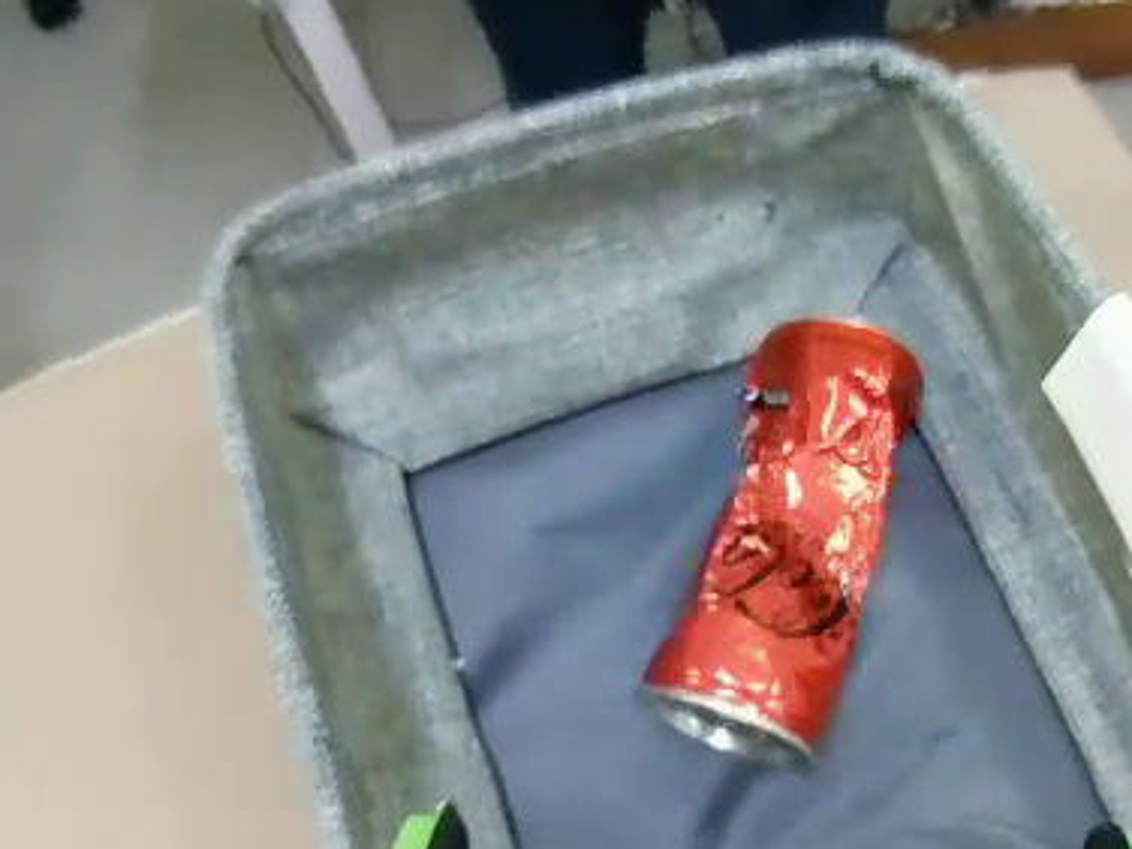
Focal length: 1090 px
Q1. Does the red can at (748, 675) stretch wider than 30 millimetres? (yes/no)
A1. yes

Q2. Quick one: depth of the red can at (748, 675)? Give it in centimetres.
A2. 28.0 centimetres, roughly.

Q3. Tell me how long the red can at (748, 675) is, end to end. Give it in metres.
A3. That's around 0.132 metres.

